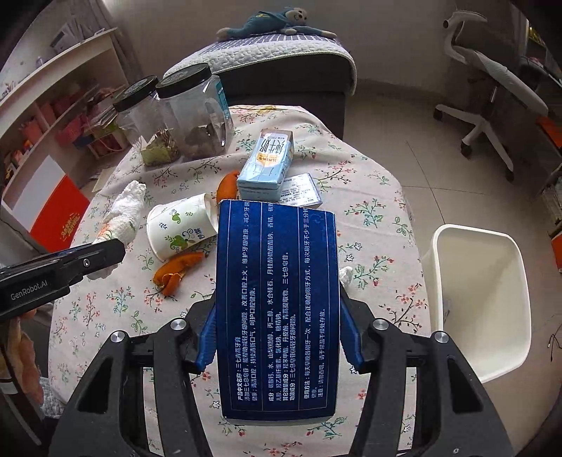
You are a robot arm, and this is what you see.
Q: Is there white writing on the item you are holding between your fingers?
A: Yes, there is.
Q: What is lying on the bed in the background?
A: A plush toy dressed in blue is lying on the bed.
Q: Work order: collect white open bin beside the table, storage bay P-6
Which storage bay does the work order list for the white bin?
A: The work order lists storage bay P-6.
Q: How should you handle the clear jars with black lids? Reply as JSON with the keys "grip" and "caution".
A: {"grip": "hold one jar at a time around its body, not by the lid", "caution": "keep it upright and move slowly, as it may be breakable or the lid may be loose"}
Q: I'm wondering how far the dark blue toothpaste box at (x=277, y=302) is from the spot at pixel (x=146, y=326). Report lengths in inches. Leave out the unit.
A: 8.8
